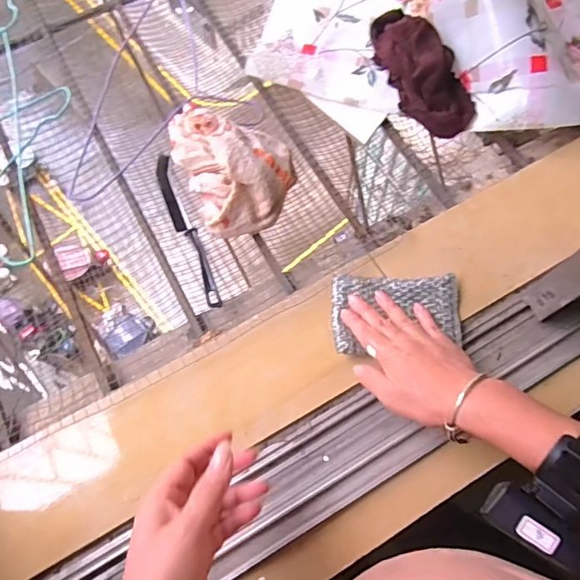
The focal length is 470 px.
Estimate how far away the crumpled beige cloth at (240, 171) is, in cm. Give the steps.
Endpoints: (217, 113), (217, 237)
Physical size ≈ 14.6 cm
Size in the image = 237 - 113 = 124 px
Depth = focal length * physical size / size in the image = 470 * 14.6 / 124 = 55.3 cm
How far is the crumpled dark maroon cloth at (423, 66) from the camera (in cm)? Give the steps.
Endpoints: (389, 10), (456, 136)
Physical size ≈ 18.0 cm
Size in the image = sqrt((456 - 389)^2 + (136 - 10)^2) = 143 px
Depth = focal length * physical size / size in the image = 470 * 18.0 / 143 = 59.2 cm
